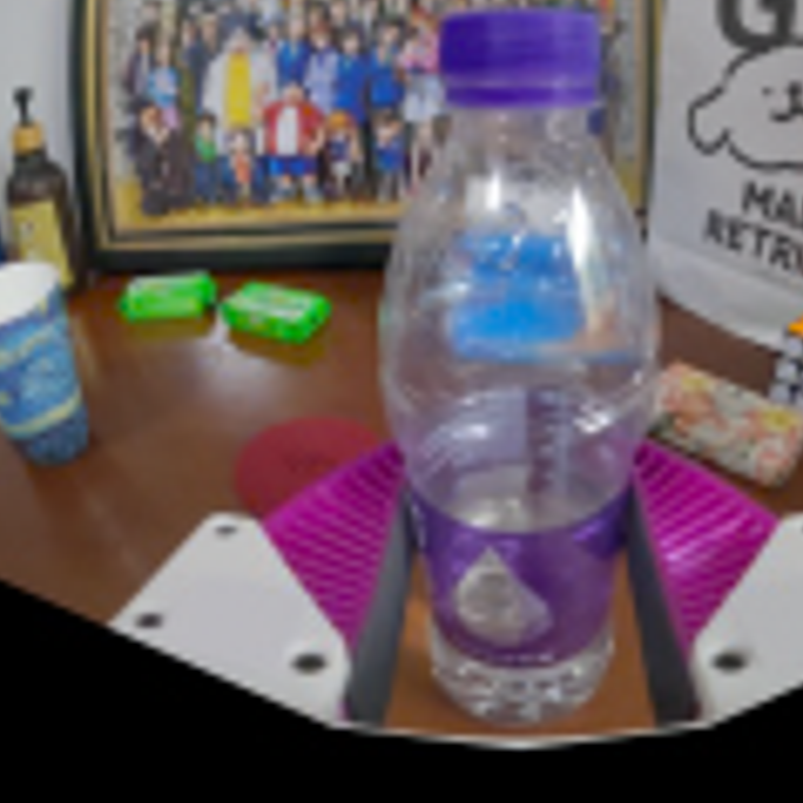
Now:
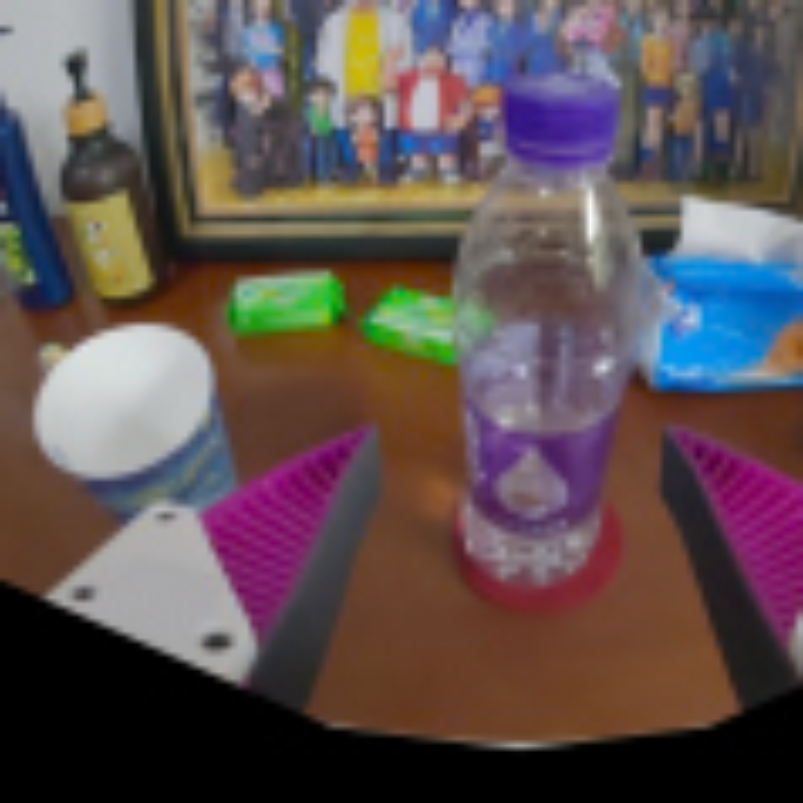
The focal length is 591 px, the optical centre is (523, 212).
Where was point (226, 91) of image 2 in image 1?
[136, 127]
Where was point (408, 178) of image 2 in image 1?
[277, 197]
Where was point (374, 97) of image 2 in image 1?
[247, 127]
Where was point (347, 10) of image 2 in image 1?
[226, 55]
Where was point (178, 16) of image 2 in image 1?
[103, 67]
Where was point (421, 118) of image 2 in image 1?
[284, 143]
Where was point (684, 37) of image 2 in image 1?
hidden
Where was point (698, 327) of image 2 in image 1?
hidden
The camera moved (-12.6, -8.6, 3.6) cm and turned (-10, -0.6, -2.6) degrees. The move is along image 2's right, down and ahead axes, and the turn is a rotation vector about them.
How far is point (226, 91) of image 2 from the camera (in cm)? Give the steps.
Same point in image 1: (136, 127)
Lens distortion: too large to triangulate
Depth by eye ≈ 42.3 cm
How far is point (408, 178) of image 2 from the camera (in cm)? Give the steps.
Same point in image 1: (277, 197)
Lens distortion: too large to triangulate
Depth by eye ≈ 46.7 cm
